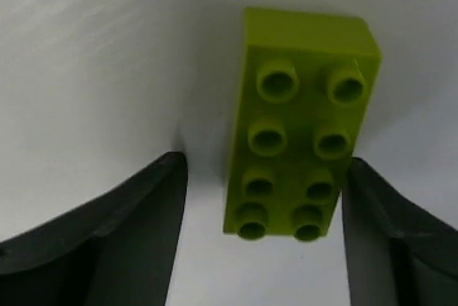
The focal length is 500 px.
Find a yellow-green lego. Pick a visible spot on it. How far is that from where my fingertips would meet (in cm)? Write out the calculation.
Where the fingertips would meet: pixel (257, 166), depth ≈ 14.9 cm
Yellow-green lego: pixel (309, 62), depth ≈ 11.3 cm
Forward = object depth - fingertip depth = 11.3 - 14.9 = -3.6 cm
Right of the fingertips ≈ 1.3 cm
Down from the fingertips ≈ -2.8 cm
Distance = √(forward² + right² + down²) = √((-3.6)² + 1.3² + (-2.8)²) = 4.7 cm
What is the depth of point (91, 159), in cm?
14.9
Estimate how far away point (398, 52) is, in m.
0.136
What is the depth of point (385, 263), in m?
0.081
